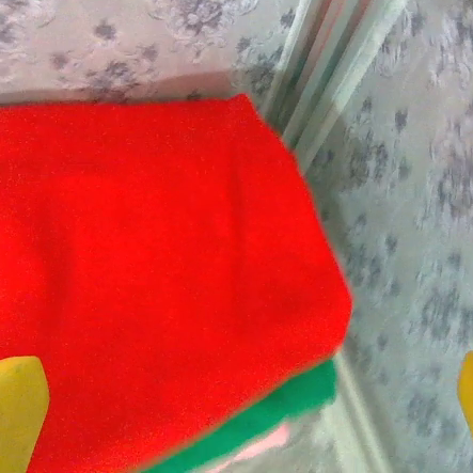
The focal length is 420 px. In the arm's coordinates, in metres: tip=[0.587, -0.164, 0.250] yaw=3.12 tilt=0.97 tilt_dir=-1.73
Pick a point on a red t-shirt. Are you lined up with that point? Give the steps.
Red t-shirt: pixel (109, 270)
Going straight down, the gripper lands at: (202, 417)
Error right in the picture ≈ -0.052 m
Error up in the picture ≈ 0.068 m
Picture right, in the arm's axes = (cos(yaw), sin(yaw)) = (cos(3.12), sin(3.12)) = (-1.000, 0.022)
Picture up, in the arm's axes = (-sin(yaw), cos(yaw)) = (-0.022, -1.000)
Move = error right × picture right + error up × picture up = -0.052 × (-1.000, 0.022) + 0.068 × (-0.022, -1.000) = (0.051, -0.069) m
Target = tip + move = (0.587, -0.164) + (0.051, -0.069) = (0.638, -0.233) m
Length of the move = √(0.051² + (-0.069)²) = 0.086 m
Lined up (within 0.02 m)? 0.086 ≥ 0.02, so no
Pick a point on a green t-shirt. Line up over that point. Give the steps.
Green t-shirt: pixel (280, 415)
Going straight down, the gripper lands at: (202, 417)
Error right in the picture ≈ 0.048 m
Error up in the picture ≈ 0.003 m
Picture right, in the arm's axes = (cos(yaw), sin(yaw)) = (cos(3.12), sin(3.12)) = (-1.000, 0.022)
Picture up, in the arm's axes = (-sin(yaw), cos(yaw)) = (-0.022, -1.000)
Move = error right × picture right + error up × picture up = 0.048 × (-1.000, 0.022) + 0.003 × (-0.022, -1.000) = (-0.048, -0.002) m
Target = tip + move = (0.587, -0.164) + (-0.048, -0.002) = (0.539, -0.166) m
Length of the move = √((-0.048)² + (-0.002)²) = 0.048 m
Already lined up (within 0.02 m)? 0.048 ≥ 0.02, so no
